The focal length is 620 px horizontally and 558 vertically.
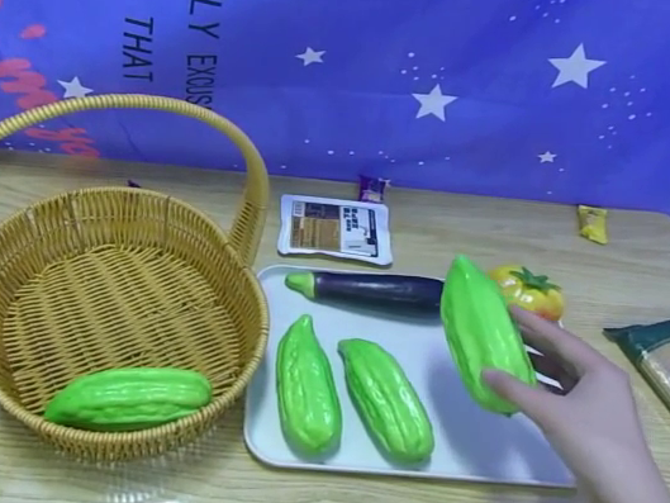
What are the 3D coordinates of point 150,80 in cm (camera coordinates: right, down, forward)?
(-17.1, -17.7, 55.3)

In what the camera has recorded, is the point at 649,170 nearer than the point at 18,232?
No

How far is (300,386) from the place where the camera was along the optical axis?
0.504 meters

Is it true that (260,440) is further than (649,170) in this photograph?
No

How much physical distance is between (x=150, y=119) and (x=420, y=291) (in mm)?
341

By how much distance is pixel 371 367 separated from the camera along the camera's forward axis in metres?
0.528

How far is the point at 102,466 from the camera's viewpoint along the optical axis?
1.556ft

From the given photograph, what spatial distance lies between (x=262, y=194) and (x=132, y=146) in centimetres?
28.5

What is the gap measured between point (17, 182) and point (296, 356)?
402 millimetres

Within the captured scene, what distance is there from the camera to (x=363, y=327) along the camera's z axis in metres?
0.599

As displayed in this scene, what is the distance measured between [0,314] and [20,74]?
25.1cm

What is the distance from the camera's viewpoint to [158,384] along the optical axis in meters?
0.468

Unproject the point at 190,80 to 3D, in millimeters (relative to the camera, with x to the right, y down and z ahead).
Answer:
(-137, -181, 570)

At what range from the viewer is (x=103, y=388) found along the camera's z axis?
0.460 m

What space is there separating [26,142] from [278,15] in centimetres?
38.1

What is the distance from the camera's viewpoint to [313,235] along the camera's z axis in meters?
0.674

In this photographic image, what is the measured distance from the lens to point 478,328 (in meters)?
0.462

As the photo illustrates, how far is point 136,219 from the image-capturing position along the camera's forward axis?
0.599 m

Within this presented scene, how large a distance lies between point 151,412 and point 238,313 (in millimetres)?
134

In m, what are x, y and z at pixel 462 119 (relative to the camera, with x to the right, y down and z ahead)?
(0.135, -0.156, 0.675)
